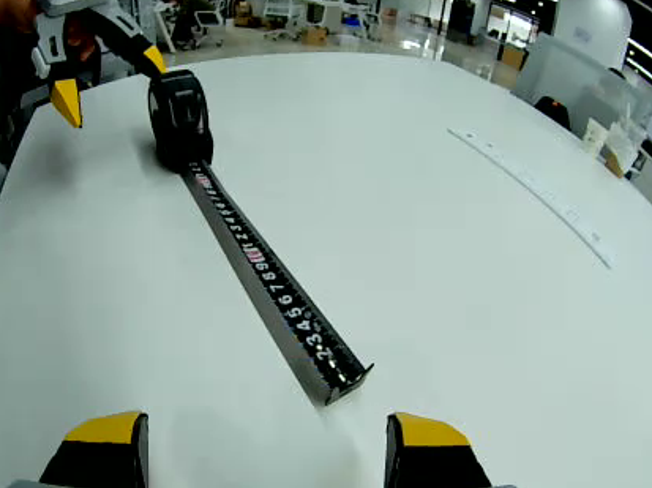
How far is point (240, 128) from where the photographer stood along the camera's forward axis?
349 mm

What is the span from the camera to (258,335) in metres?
0.178

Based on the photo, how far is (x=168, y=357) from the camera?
156 mm

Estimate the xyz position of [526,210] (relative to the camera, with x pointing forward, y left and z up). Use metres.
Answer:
(0.334, -0.233, 0.038)

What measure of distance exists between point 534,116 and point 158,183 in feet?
2.871

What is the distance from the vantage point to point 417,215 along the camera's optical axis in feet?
0.926

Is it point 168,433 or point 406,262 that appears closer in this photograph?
point 168,433

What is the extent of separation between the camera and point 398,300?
8.38 inches

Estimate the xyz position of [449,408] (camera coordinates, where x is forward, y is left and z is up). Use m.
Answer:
(0.165, -0.073, -0.091)

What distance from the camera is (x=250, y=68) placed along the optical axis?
0.537 m

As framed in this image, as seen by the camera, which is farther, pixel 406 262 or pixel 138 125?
pixel 138 125

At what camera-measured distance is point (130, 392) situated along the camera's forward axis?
0.137 metres

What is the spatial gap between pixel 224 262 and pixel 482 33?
240.20 inches

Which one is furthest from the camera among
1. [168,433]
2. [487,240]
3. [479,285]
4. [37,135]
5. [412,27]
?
[412,27]

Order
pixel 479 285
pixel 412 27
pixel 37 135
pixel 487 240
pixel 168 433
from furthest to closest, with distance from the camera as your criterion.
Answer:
pixel 412 27
pixel 37 135
pixel 487 240
pixel 479 285
pixel 168 433

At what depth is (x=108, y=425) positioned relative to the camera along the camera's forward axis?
7.5cm

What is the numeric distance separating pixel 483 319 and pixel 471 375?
1.84 inches

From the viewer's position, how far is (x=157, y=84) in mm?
252

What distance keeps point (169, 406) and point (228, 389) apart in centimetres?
3.2

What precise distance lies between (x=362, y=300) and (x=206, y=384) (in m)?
0.106

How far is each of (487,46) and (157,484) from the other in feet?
20.324

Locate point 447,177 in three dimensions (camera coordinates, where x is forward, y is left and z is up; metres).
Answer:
(0.343, -0.134, 0.071)
